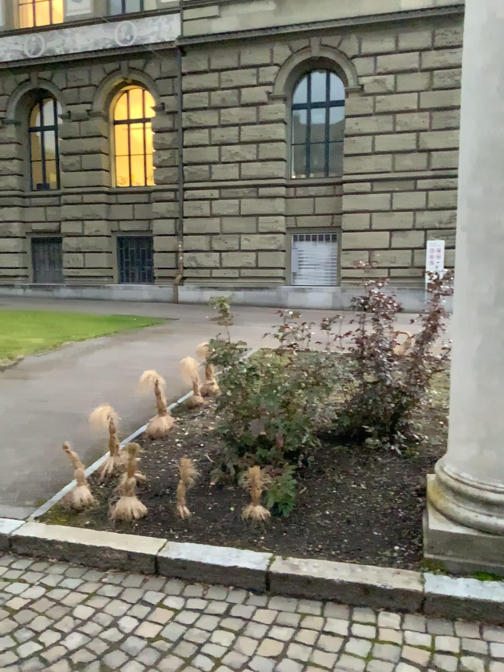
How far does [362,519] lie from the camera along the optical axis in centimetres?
297

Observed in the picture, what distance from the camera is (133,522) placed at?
3.06 m

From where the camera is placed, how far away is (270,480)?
10.8 ft

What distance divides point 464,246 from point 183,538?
201 centimetres

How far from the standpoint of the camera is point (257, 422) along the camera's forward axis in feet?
11.1

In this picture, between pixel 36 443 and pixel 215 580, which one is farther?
pixel 36 443

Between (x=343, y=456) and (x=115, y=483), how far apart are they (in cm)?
149

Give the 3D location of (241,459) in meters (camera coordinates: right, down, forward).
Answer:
(-0.06, 0.84, 3.55)

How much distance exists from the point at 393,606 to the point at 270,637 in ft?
1.85

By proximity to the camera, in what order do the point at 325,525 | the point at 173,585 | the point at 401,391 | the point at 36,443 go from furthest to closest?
the point at 36,443 → the point at 401,391 → the point at 325,525 → the point at 173,585

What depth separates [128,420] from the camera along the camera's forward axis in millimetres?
4969

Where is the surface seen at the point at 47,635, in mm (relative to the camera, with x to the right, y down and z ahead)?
(-842, 1267, 2295)

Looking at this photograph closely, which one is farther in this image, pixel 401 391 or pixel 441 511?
pixel 401 391

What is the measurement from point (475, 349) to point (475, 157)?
86 cm

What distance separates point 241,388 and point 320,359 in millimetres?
524

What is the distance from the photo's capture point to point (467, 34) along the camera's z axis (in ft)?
8.13

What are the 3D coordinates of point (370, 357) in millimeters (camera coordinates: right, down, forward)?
(835, 199, 3889)

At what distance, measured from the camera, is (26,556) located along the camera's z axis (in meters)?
2.88

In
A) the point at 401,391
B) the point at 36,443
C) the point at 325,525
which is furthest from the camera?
the point at 36,443

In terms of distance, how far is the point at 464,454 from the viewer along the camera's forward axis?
105 inches

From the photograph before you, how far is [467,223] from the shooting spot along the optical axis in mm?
2549

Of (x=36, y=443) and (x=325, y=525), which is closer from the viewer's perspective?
(x=325, y=525)

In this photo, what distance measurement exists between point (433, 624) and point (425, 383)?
1883mm
